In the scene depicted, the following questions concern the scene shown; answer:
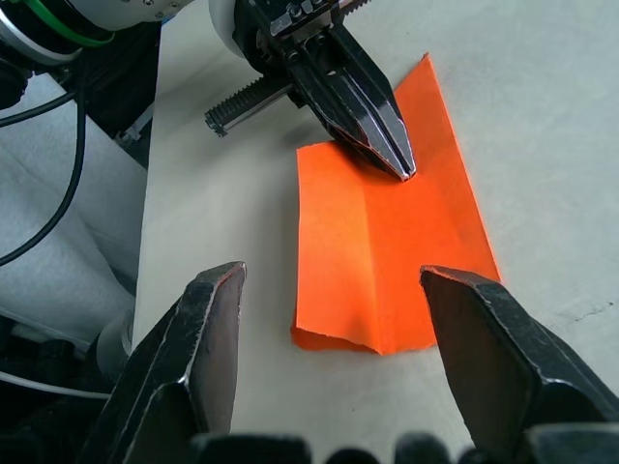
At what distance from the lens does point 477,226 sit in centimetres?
14.0

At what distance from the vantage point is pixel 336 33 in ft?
0.548

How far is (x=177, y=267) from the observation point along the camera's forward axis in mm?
210

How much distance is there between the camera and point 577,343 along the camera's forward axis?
109 mm

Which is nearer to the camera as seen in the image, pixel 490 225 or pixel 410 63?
pixel 490 225

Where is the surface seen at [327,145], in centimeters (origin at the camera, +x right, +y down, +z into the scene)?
(0.8, -3.9, 17.5)

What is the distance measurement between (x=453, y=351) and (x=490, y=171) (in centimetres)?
8.9

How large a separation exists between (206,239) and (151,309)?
0.158 ft

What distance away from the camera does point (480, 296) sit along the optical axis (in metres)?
0.074

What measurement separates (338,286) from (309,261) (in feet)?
0.046

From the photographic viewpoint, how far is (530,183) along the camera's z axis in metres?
0.139

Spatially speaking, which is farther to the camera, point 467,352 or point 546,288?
point 546,288

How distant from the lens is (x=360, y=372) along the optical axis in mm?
131

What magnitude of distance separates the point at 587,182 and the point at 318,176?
9.9cm

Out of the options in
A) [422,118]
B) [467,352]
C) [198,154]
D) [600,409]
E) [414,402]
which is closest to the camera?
[600,409]

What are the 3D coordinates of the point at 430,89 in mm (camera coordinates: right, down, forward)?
(59, -69, 184)

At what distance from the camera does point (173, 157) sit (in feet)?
0.885

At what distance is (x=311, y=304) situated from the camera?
0.430 ft

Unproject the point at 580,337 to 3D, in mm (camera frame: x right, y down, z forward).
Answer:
(79, 31, 109)

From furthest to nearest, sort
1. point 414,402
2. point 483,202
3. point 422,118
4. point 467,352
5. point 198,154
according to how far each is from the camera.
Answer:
1. point 198,154
2. point 422,118
3. point 483,202
4. point 414,402
5. point 467,352

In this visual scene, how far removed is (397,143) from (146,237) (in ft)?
0.544

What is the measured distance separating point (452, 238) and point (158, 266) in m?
0.161

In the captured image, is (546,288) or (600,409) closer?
(600,409)
